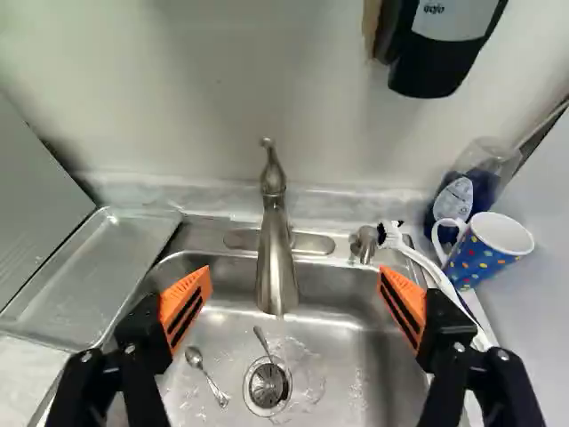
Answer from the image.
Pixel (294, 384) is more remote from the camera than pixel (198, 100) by 4.1 in.
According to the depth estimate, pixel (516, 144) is 14.1 in from the camera.
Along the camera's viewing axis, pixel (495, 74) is 12.1 in out.
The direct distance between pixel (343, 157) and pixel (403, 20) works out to 9.3 in.
